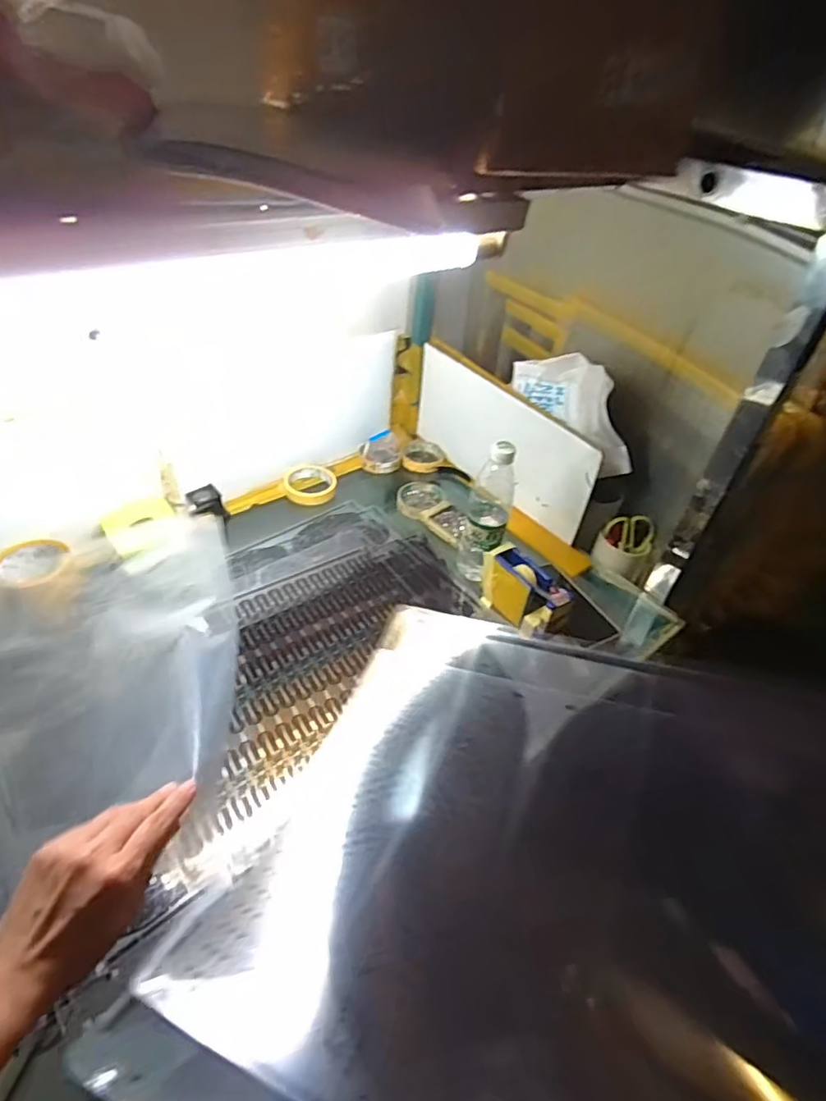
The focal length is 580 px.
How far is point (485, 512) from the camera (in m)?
0.824
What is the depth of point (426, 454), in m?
1.153
